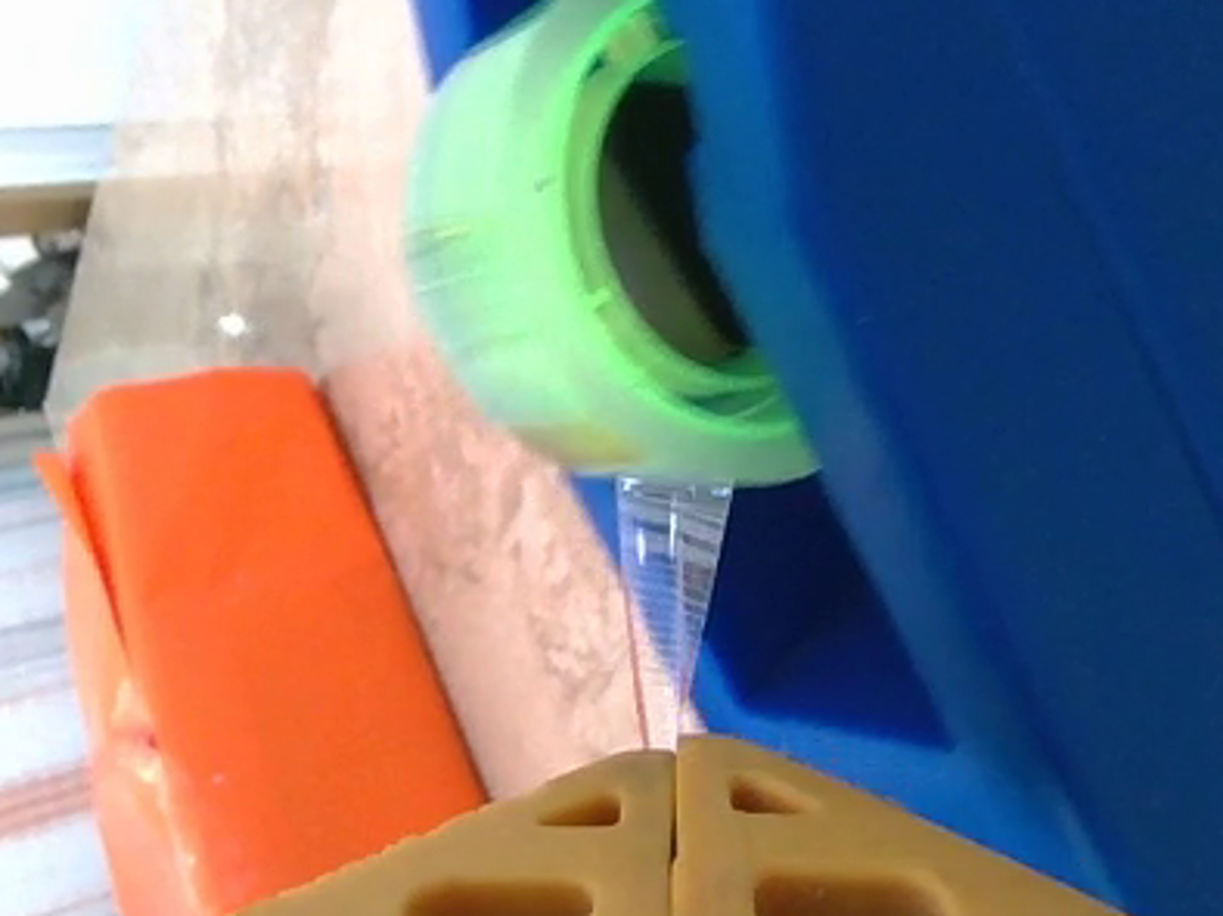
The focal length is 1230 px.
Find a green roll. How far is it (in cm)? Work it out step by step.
Position in the image: (575, 305)
Edges: (506, 32), (644, 473)
Apparent size = sqrt((644 - 506)**2 + (473 - 32)**2) = 462 px
Actual size ~ 3.5 cm
Depth = focal length * actual size / apparent size = 1230 * 3.5 / 462 = 9.3 cm
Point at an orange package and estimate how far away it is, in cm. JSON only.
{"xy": [259, 690], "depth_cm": 29.8}
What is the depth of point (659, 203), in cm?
9.2
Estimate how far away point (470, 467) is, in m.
0.291
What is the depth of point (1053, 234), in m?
0.091
